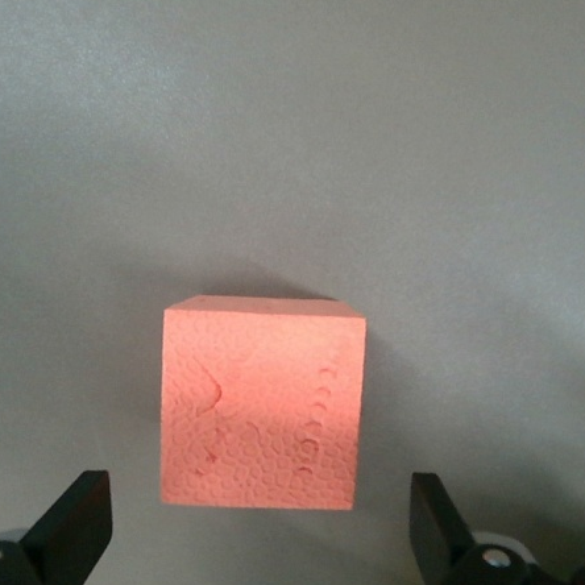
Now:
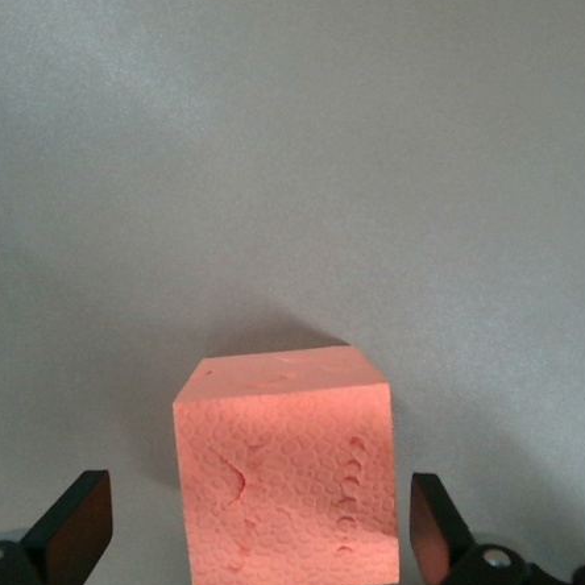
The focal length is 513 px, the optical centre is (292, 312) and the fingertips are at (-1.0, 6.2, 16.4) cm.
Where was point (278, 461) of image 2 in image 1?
[255, 377]
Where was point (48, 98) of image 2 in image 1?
[25, 85]
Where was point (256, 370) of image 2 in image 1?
[244, 303]
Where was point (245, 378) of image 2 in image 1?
[234, 305]
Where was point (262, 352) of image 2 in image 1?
[251, 296]
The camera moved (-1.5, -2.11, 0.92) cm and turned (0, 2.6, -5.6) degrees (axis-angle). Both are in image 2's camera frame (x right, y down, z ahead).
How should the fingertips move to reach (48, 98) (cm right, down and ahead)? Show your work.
In image 1: (25, 85)
Lens distortion: small
With the camera's turn undone = (25, 85) rotated by (0, -2.6, 5.6) degrees = (19, 53)
Parallax in y = 53 - 98 = -45 px
Pixels from centre = 53 - 312 = -259 px
Depth = (focal length · move down - pixels from centre · move ahead) / parallax = (513 · (-2.11) - (-259) · 0.92) / (-45) = (-1082.43 - (-238.28)) / (-45) = -844.15 / (-45) = 18.8 cm
Right of the camera = (x - centre x) · depth / focal length = (48 - 292) · 18.8 / 513 = -8.9 cm
Down from the camera = (y - centre y) · depth / focal length = (98 - 312) · 18.8 / 513 = -7.8 cm
Offset = (right, down, depth) - fingertips = (-8.9, -7.8, 18.8) - (-1.0, 6.2, 16.4) = (-7.9, -14.0, 2.4) cm
If I closed now, would that point be between the fingertips? no
